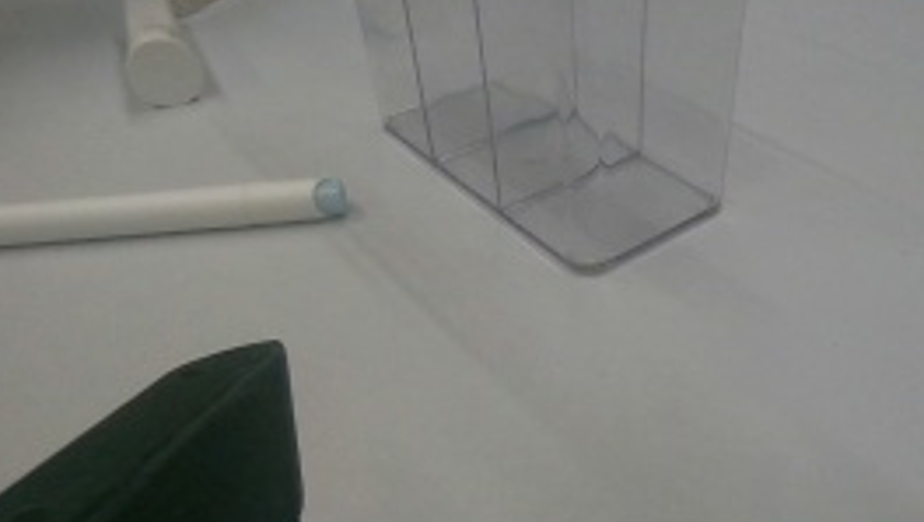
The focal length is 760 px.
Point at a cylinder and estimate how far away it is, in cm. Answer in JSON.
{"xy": [162, 57], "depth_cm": 29.7}
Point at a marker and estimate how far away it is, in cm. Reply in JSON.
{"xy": [78, 218], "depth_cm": 23.1}
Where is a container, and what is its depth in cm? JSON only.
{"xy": [572, 57], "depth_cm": 17.5}
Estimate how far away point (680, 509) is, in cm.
16.1
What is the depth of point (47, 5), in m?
0.397
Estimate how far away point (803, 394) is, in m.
0.185
